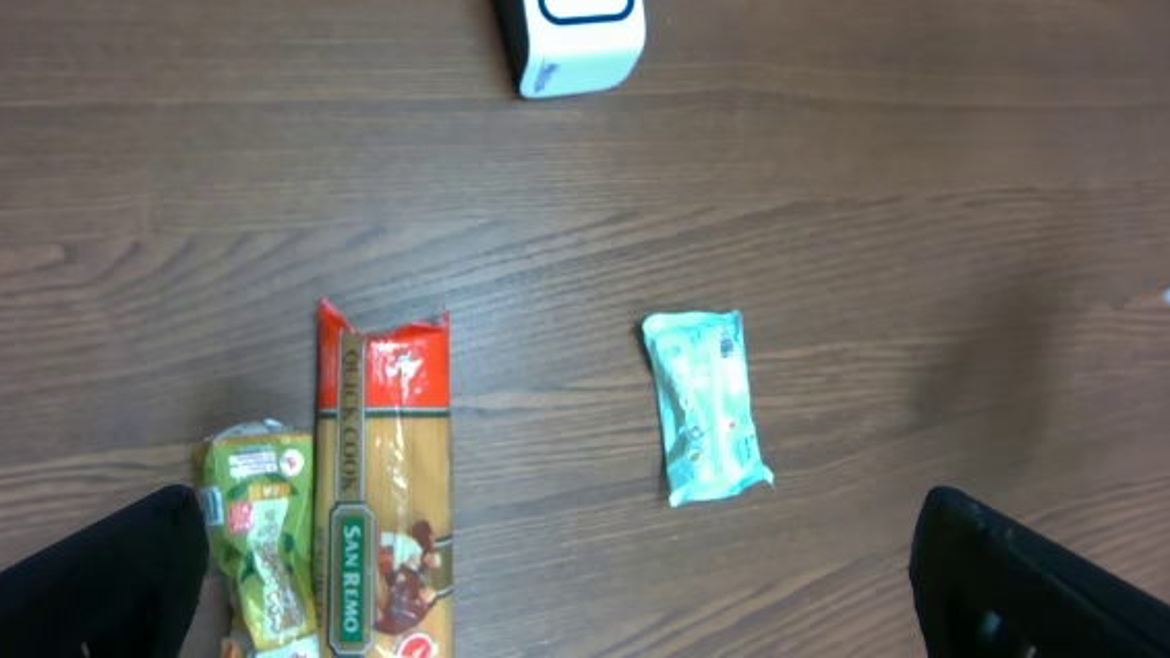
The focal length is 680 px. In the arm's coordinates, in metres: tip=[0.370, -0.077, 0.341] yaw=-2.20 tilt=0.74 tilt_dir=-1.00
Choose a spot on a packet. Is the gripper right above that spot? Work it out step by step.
Packet: pixel (717, 468)
Where the gripper would land: (373, 462)
Error right in the image: about 0.238 m
Error up in the image: about -0.006 m
Image right, in the arm's axes = (cos(yaw), sin(yaw)) = (cos(-2.20), sin(-2.20)) = (-0.589, -0.808)
Image up, in the arm's axes = (-sin(yaw), cos(yaw)) = (0.808, -0.589)
Move = error right * image right + error up * image up = 0.238 * (-0.589, -0.808) + (-0.006) * (0.808, -0.589) = (-0.145, -0.189) m
New position = tip + move = (0.370, -0.077) + (-0.145, -0.189) = (0.225, -0.266) m
Length of the move = sqrt((-0.145)^2 + (-0.189)^2) = 0.238 m
Lined up (within 0.02 m)? 0.238 >= 0.02, so no
